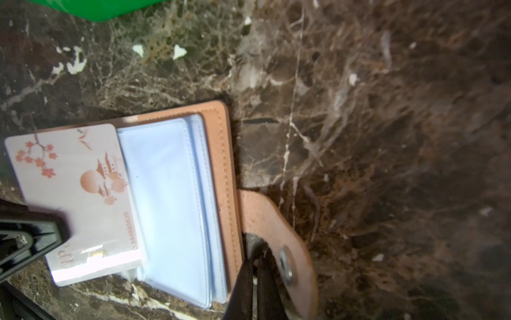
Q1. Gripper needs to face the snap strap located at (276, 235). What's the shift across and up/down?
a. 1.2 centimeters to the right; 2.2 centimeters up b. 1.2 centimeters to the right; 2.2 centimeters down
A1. a

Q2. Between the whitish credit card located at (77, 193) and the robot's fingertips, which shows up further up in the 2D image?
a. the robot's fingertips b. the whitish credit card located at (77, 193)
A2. b

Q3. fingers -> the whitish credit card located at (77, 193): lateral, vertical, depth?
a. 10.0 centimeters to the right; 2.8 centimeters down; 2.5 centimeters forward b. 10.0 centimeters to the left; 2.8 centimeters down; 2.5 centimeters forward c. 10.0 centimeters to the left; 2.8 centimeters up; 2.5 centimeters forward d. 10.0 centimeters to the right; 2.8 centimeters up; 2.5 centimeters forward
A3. c

